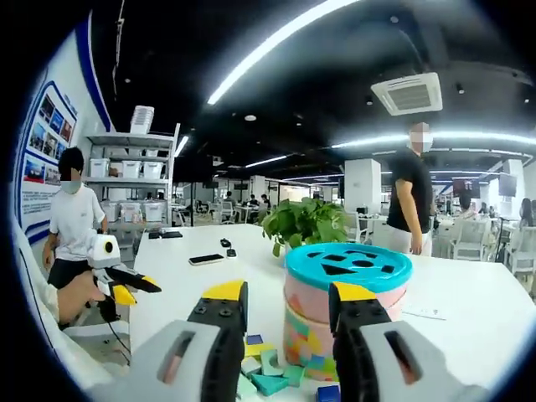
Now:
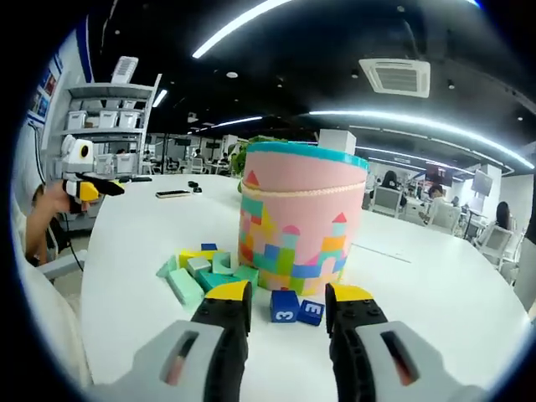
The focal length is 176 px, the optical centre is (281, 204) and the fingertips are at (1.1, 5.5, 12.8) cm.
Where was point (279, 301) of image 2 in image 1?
[324, 394]
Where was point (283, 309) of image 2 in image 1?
[327, 398]
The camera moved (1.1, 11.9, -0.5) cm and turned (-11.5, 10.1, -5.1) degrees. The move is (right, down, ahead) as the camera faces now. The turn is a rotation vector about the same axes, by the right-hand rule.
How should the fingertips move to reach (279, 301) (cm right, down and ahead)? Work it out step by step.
Match in image 1: (324, 394)
Lens distortion: too large to triangulate
Depth by eye ≈ 17.7 cm
Right of the camera ≈ -0.2 cm
Down from the camera ≈ 11.0 cm
Offset = (right, down, depth) - fingertips = (-0.2, 11.0, 17.7) - (1.1, 5.5, 12.8) = (-1.3, 5.5, 4.9) cm
Between the fingers? no
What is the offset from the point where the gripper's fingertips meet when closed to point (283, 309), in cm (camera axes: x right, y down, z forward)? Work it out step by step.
Match in image 1: (327, 398)
Lens distortion: too large to triangulate
Depth by eye ≈ 16.8 cm
Right of the camera ≈ 0.2 cm
Down from the camera ≈ 11.5 cm
Offset = (right, down, depth) - fingertips = (0.2, 11.5, 16.8) - (1.1, 5.5, 12.8) = (-0.9, 6.0, 4.0) cm
Between the fingers? no
